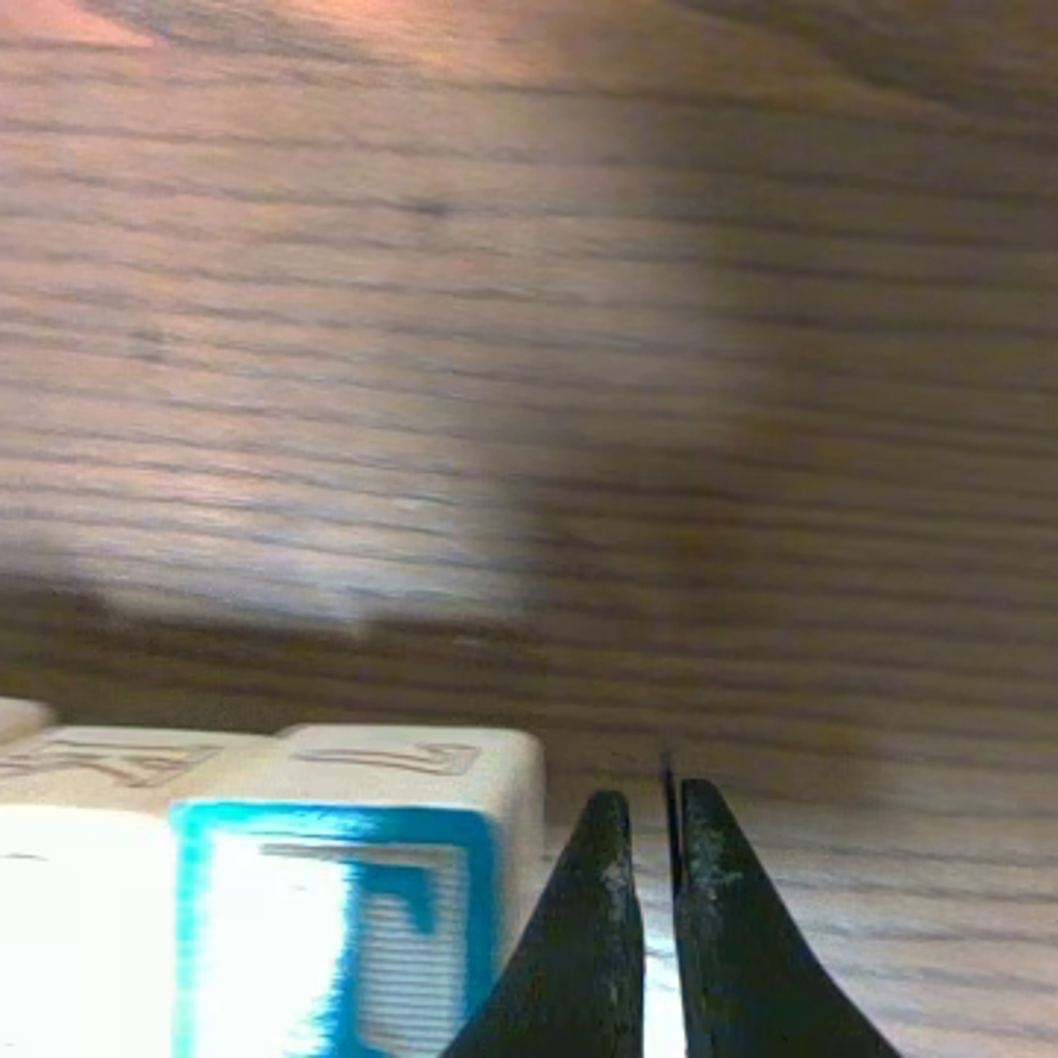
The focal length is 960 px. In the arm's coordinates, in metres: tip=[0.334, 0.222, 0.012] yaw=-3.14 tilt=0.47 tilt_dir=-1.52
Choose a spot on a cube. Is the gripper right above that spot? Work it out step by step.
Cube: pixel (4, 930)
Where the gripper would land: (635, 820)
Gap right in the picture ≈ -0.057 m
Gap up in the picture ≈ -0.003 m
Picture right, in the arm's axes = (cos(yaw), sin(yaw)) = (cos(-3.14), sin(-3.14)) = (-1.000, -0.002)
Picture up, in the arm's axes = (-sin(yaw), cos(yaw)) = (0.002, -1.000)
Move = gap right * picture right + gap up * picture up = -0.057 * (-1.000, -0.002) + (-0.003) * (0.002, -1.000) = (0.057, 0.003) m
Target = tip + move = (0.334, 0.222) + (0.057, 0.003) = (0.391, 0.225) m
Distance to move = sqrt(0.057^2 + 0.003^2) = 0.057 m
Lined up (within 0.02 m)? 0.057 >= 0.02, so no
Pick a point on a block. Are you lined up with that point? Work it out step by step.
Block: pixel (362, 841)
Where the gripper would land: (635, 820)
Gap right in the picture ≈ -0.024 m
Gap up in the picture ≈ 0.005 m, after correcting for the viewing angle (in raw pixels, the point is below the landing spot)
Picture right, in the arm's axes = (cos(yaw), sin(yaw)) = (cos(-3.14), sin(-3.14)) = (-1.000, -0.002)
Picture up, in the arm's axes = (-sin(yaw), cos(yaw)) = (0.002, -1.000)
Move = gap right * picture right + gap up * picture up = -0.024 * (-1.000, -0.002) + 0.005 * (0.002, -1.000) = (0.024, -0.005) m
Target = tip + move = (0.334, 0.222) + (0.024, -0.005) = (0.358, 0.217) m
Distance to move = sqrt(0.024^2 + (-0.005)^2) = 0.025 m
Lined up (within 0.02 m)? 0.025 >= 0.02, so no
